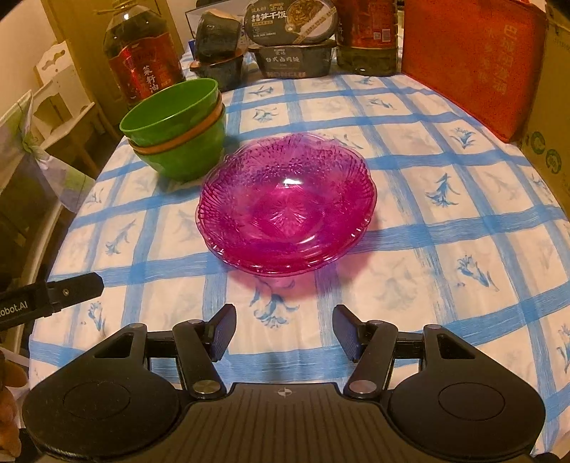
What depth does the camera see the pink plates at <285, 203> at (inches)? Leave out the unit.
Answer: 12.3
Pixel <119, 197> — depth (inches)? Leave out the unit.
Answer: 15.1
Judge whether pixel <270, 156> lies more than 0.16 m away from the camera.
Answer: yep
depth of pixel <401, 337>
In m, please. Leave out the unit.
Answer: 0.083
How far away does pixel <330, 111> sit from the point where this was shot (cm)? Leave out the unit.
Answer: 41.9
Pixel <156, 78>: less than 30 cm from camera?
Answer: nope
